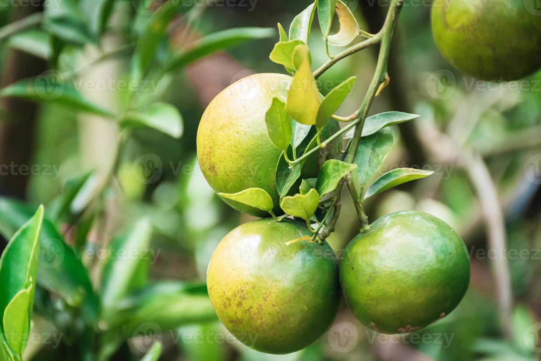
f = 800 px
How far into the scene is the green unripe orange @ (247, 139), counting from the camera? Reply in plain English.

That's 383 millimeters.

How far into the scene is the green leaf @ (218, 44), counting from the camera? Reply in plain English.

That's 566 millimeters.

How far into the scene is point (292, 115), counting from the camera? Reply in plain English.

That's 363 millimeters.

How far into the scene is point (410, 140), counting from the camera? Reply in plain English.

That's 653 millimeters.

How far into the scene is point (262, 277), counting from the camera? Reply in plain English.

That's 377 millimeters.

